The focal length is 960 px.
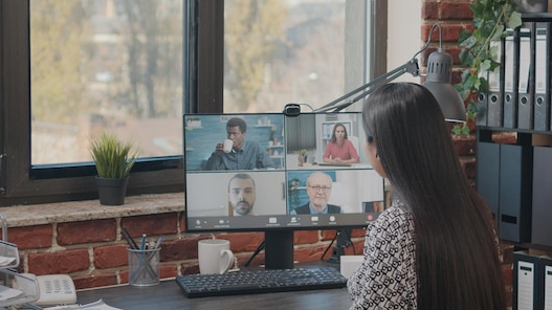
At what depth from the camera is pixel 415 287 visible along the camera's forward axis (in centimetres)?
199

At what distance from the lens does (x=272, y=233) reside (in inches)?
107

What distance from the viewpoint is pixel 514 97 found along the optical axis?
3108 millimetres

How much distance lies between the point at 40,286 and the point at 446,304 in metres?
1.05

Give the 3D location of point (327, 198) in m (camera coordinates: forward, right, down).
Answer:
(2.68, 0.14, 0.12)

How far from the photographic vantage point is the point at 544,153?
306cm

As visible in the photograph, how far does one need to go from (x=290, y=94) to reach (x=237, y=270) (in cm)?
71

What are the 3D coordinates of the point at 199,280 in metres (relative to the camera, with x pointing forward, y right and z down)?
(2.56, -0.20, 0.33)

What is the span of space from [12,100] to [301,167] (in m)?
0.82

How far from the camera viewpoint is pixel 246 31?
3.08 meters

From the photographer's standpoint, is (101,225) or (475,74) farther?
(475,74)

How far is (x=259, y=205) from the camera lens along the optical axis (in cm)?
264

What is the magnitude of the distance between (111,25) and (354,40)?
35.3 inches

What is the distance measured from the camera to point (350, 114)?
2.68 m

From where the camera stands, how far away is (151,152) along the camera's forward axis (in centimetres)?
295

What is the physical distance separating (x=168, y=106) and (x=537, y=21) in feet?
3.94

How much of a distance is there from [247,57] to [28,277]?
1274 millimetres

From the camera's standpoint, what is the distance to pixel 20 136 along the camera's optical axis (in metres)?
2.68

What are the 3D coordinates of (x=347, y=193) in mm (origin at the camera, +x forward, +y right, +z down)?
(2690, 198, 107)
